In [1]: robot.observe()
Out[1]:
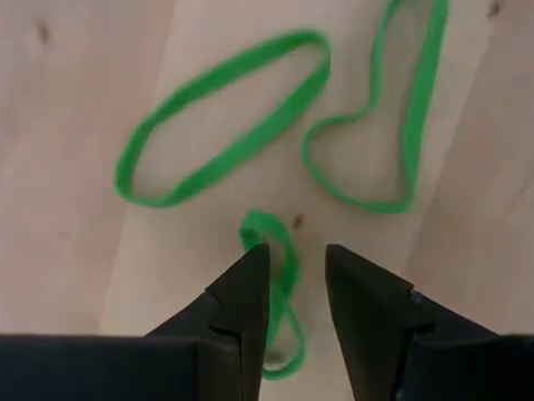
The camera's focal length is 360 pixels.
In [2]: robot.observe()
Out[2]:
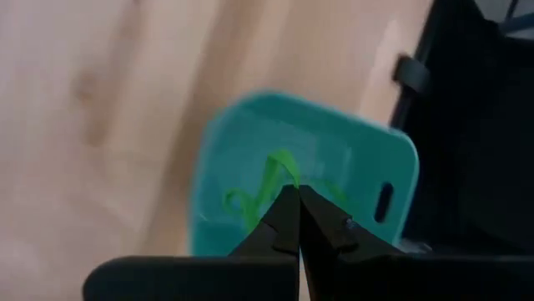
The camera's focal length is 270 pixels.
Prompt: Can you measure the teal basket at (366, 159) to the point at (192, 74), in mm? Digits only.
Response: 151

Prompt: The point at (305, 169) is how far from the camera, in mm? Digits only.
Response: 223

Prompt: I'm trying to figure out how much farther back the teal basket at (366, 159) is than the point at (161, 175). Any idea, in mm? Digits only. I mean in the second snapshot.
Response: 50

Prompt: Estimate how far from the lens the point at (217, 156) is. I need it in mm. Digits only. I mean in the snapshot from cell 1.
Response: 119

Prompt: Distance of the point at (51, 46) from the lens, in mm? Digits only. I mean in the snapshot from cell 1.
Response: 119

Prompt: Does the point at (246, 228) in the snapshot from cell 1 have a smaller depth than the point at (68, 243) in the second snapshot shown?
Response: yes

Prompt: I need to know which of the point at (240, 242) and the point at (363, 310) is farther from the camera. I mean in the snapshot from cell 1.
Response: point at (240, 242)

